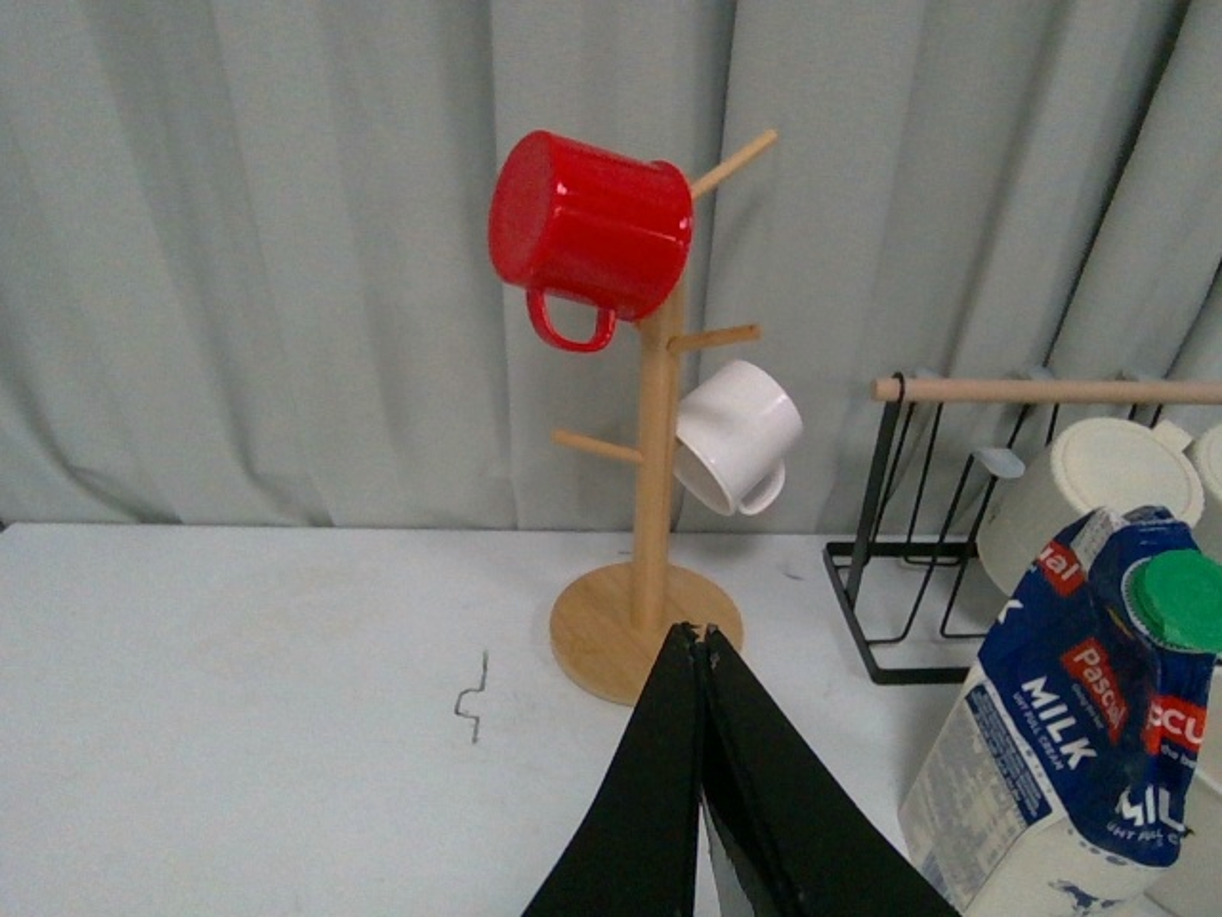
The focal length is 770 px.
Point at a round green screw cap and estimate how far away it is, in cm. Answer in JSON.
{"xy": [1177, 587], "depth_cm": 24.6}
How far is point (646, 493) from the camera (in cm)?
43.5
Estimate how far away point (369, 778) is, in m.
0.412
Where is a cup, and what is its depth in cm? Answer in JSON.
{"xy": [587, 220], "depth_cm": 31.6}
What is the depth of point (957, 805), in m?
0.337
